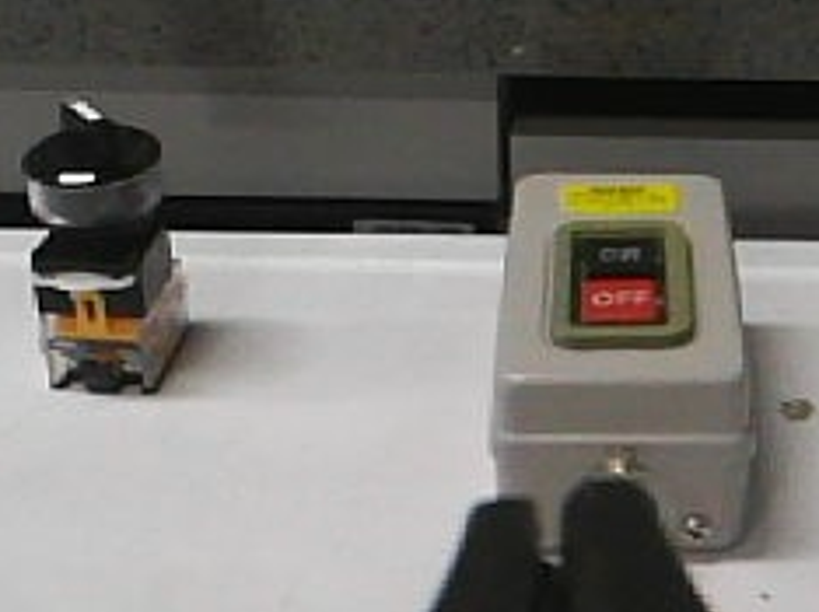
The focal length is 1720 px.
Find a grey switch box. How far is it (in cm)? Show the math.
Pixel: (617, 382)
Edges: (495, 363), (743, 363)
Apparent span = 743 − 495 = 248 px
True span ≈ 5.5 cm
Depth = focal length × true span / apparent span = 1720 × 5.5 / 248 = 38.1 cm
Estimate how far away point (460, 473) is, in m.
0.429
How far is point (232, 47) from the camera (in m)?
0.506
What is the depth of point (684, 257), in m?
0.419
